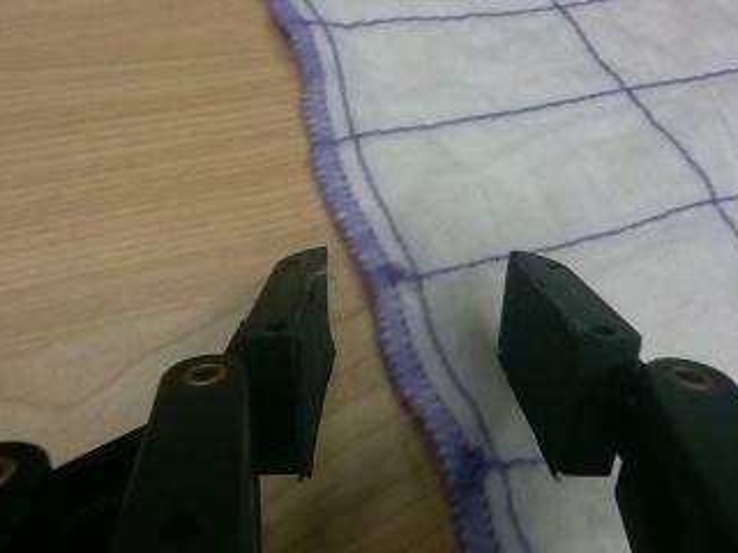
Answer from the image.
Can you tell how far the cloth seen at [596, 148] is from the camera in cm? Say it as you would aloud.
fifteen centimetres
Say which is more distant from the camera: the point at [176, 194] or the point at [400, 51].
the point at [400, 51]
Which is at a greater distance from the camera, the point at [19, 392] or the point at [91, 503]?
the point at [19, 392]
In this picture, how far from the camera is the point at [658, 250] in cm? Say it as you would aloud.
thirteen centimetres
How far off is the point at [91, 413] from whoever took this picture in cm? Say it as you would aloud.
ten centimetres
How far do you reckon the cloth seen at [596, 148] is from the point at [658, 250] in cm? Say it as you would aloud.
four centimetres
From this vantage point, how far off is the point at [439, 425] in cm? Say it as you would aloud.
ten centimetres
